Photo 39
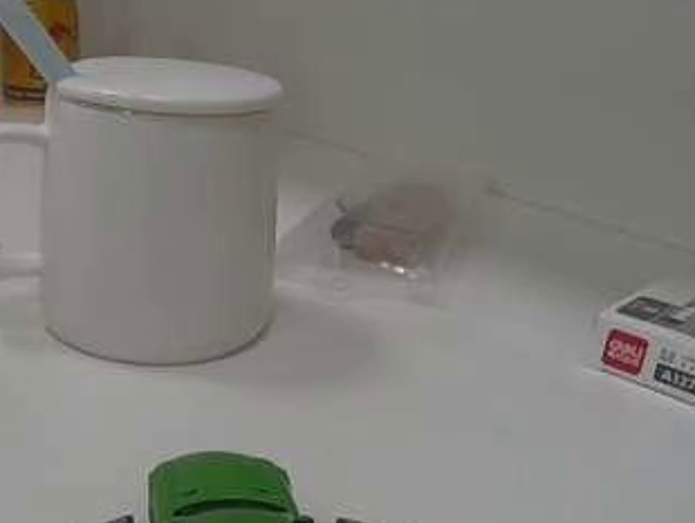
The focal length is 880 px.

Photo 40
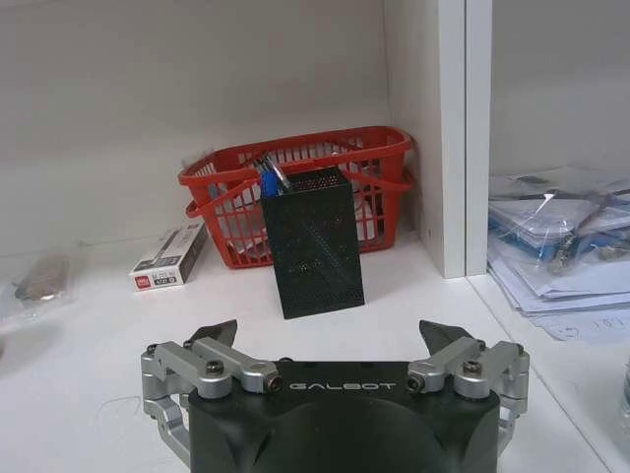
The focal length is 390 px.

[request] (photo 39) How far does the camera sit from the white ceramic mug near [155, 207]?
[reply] 29.3 cm
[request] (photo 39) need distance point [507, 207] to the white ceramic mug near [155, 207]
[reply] 31.6 cm
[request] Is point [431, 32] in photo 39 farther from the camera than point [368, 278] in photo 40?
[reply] yes
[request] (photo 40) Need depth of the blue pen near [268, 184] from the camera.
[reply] 30.6 cm
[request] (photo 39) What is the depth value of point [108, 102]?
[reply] 28.3 cm
